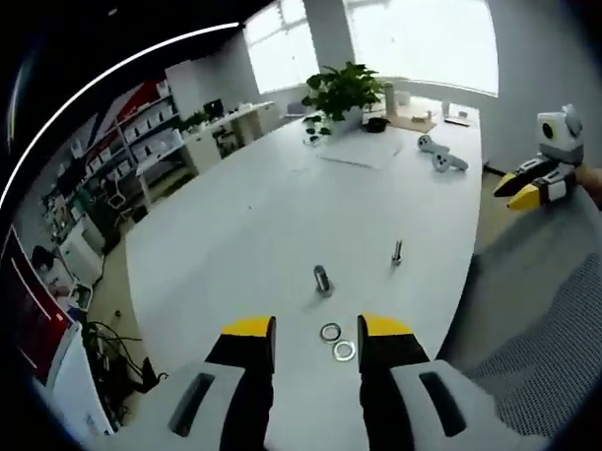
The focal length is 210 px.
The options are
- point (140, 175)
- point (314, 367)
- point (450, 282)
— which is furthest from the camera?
point (140, 175)

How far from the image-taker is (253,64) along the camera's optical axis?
327.9 centimetres

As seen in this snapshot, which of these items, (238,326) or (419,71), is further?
(419,71)

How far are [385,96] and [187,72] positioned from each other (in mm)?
5138

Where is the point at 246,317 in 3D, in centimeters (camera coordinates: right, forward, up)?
(-10.4, 35.7, -17.3)

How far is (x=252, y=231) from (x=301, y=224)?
131mm

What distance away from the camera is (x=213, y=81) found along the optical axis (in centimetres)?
404.6

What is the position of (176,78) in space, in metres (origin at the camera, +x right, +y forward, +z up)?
(-3.056, 3.385, 3.502)

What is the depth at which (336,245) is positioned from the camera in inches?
17.10

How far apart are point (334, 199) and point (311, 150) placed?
0.398 metres

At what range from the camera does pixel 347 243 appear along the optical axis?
43.0 centimetres

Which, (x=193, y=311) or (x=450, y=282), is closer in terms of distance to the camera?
(x=450, y=282)

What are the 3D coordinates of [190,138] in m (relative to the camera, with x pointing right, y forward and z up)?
(-1.561, 2.439, 1.208)

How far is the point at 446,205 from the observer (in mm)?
432

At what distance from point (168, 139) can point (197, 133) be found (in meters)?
0.499

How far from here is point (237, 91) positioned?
4.178m

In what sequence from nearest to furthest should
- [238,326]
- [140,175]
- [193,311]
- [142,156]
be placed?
[238,326] < [193,311] < [140,175] < [142,156]

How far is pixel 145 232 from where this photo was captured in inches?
28.66

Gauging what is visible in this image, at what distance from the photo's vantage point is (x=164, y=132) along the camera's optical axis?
3696mm

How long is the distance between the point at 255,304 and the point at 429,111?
51.76 inches

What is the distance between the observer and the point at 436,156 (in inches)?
20.92

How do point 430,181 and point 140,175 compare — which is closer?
point 430,181

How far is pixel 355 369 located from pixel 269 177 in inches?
26.25
